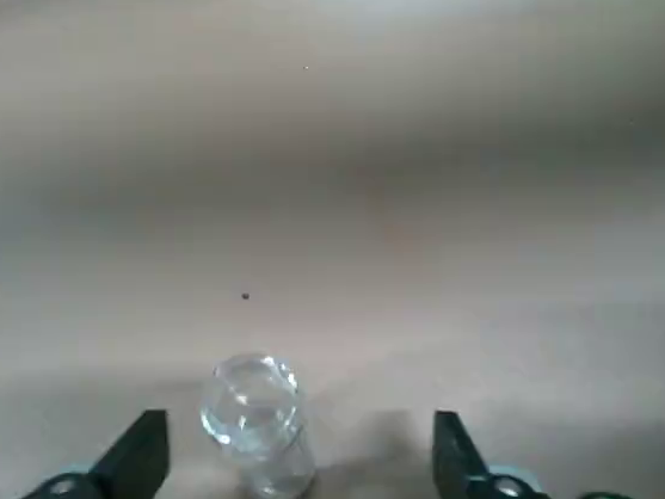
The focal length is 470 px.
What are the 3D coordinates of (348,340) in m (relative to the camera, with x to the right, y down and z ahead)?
(0.006, 0.039, 0.194)

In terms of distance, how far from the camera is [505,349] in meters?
0.189

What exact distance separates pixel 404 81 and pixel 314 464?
23.1 cm

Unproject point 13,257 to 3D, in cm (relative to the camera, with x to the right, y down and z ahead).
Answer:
(-15.7, 0.4, 22.5)

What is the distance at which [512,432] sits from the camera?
0.556 ft

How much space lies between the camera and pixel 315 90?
0.963 feet

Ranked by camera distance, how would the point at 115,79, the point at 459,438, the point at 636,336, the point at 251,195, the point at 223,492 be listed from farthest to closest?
the point at 115,79, the point at 251,195, the point at 636,336, the point at 223,492, the point at 459,438

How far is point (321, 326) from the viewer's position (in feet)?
0.649

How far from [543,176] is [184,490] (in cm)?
22.2

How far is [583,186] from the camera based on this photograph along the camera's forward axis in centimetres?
23.9

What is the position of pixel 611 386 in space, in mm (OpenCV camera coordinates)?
(109, 54, 178)

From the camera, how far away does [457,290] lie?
206 mm

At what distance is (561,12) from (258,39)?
216 millimetres

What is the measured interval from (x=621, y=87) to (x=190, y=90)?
0.874 ft

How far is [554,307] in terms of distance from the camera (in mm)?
199

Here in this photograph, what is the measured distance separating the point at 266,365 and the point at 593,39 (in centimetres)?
30.6

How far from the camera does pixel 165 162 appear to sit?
26.1cm

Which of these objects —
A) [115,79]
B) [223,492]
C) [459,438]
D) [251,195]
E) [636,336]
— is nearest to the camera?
[459,438]

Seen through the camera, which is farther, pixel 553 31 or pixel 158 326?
pixel 553 31

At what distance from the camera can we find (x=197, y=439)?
6.76 inches

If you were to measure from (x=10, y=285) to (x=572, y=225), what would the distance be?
0.888ft

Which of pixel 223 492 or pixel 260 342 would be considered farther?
pixel 260 342

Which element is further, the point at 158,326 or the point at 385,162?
the point at 385,162
